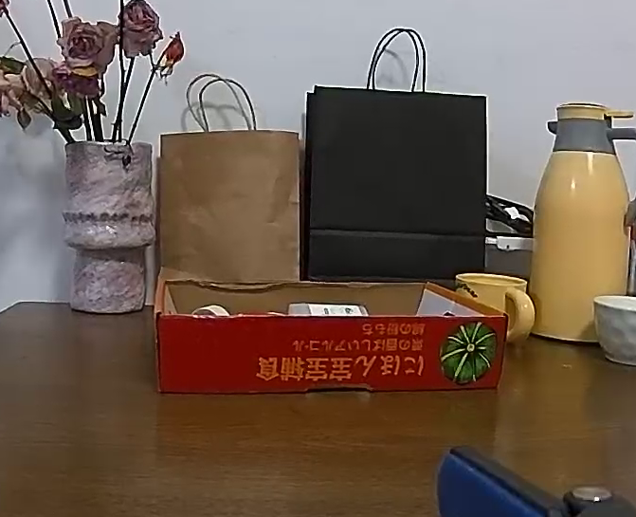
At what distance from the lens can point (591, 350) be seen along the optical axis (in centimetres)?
85.3

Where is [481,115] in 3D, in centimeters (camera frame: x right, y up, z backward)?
(23.7, 20.4, -98.6)

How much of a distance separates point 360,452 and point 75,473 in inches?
7.85

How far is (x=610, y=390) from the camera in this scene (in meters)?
0.68

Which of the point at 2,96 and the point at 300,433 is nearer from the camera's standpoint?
the point at 300,433

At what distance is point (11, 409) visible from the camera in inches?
21.05

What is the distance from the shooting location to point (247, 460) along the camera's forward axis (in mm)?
468

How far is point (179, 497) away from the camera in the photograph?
1.322 feet

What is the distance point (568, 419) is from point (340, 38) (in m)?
0.70

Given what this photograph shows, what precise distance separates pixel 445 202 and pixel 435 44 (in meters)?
0.27

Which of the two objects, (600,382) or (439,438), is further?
(600,382)

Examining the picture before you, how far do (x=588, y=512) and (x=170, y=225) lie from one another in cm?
97.0

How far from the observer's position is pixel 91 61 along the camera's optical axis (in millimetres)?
834

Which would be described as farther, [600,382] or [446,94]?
[446,94]

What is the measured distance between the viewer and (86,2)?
3.343ft

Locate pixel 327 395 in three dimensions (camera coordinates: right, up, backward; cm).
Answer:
(1.0, -12.1, -62.7)

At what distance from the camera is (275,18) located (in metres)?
1.05
